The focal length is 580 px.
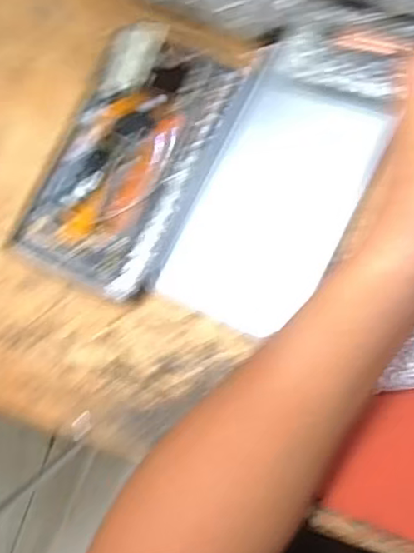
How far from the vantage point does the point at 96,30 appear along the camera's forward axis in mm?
450

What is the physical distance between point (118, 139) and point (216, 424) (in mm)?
201

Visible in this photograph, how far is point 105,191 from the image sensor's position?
0.39 metres

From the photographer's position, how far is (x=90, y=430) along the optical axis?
382 mm

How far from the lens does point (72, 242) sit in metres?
0.39

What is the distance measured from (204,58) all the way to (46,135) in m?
0.13

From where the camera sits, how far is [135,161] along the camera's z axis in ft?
1.27

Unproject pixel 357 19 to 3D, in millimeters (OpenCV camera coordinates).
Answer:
(88, -147, 330)

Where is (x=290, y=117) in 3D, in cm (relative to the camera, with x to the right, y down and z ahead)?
(5.8, -10.5, 38.6)

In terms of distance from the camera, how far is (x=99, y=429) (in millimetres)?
380

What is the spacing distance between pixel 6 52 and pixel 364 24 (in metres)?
0.27

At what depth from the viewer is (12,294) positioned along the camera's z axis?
16.24 inches

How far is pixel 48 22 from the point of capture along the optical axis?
45.4 centimetres

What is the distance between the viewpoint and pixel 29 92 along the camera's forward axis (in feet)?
1.46

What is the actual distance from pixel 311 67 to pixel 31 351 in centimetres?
25.7

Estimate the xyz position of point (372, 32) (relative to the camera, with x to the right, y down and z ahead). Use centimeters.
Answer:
(9.7, -14.1, 33.2)

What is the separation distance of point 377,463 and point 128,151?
0.25 meters

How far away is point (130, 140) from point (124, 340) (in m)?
0.13
